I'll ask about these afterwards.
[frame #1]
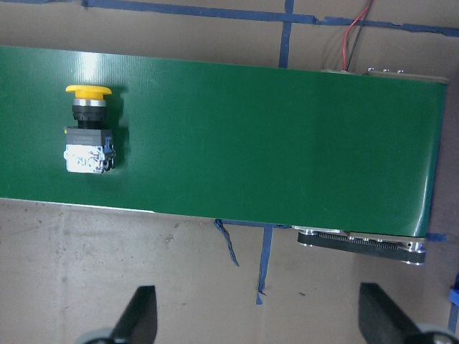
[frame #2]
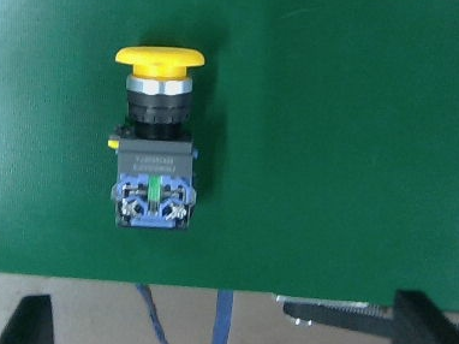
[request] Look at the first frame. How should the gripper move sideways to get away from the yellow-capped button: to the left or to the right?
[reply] right
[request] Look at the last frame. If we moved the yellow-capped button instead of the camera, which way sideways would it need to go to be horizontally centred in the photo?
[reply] right
